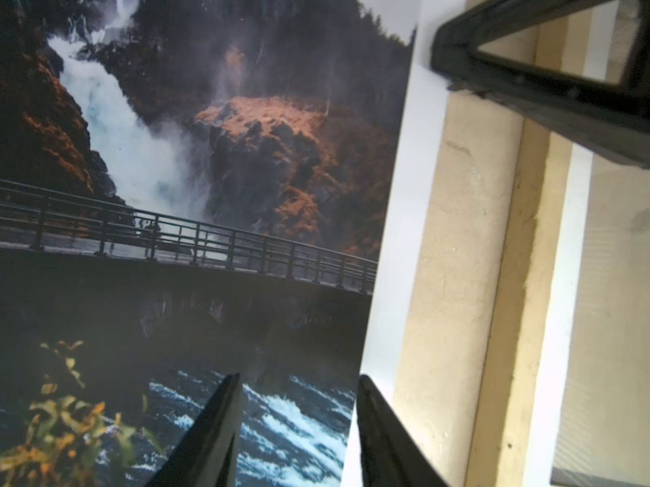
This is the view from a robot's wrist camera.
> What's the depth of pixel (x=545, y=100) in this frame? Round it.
Approx. 0.09 metres.
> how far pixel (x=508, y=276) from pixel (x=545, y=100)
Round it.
Approx. 0.12 metres.
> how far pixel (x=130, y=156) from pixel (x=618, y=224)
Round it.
Approx. 0.31 metres.
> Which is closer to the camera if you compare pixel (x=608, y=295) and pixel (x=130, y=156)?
Pixel (x=130, y=156).
